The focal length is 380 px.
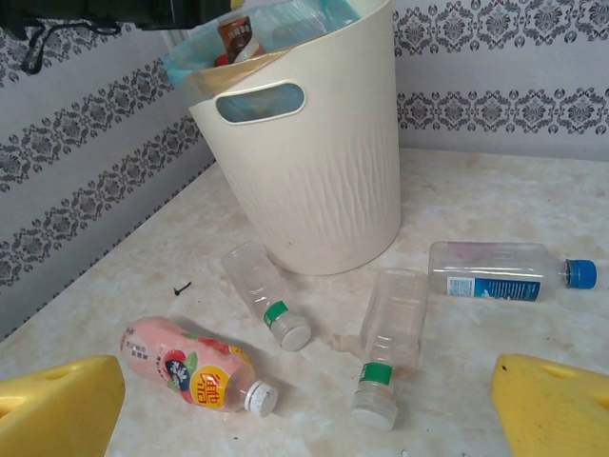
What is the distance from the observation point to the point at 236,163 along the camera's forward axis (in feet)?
1.346

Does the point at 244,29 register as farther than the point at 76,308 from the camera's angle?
No

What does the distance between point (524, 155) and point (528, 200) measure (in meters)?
0.127

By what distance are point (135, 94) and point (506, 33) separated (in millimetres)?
682

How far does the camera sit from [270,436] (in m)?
0.374

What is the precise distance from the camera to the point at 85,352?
52.5 centimetres

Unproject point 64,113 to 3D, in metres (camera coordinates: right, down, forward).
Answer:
(-0.432, -0.213, 0.665)

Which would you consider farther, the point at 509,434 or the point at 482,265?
the point at 482,265

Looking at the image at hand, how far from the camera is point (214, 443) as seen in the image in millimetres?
382

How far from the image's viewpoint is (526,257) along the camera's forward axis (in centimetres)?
39.8

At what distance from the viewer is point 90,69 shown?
0.690 meters

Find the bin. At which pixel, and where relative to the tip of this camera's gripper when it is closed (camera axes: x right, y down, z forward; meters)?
[314,162], offset (0.009, -0.107, 0.289)

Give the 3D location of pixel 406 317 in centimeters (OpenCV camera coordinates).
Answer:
(10.4, 8.7, 38.1)

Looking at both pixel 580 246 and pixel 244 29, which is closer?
pixel 580 246

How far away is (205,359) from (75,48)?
0.619 meters

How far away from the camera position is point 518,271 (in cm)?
38.8

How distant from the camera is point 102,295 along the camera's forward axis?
24.16 inches

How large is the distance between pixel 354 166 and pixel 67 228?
0.590 m
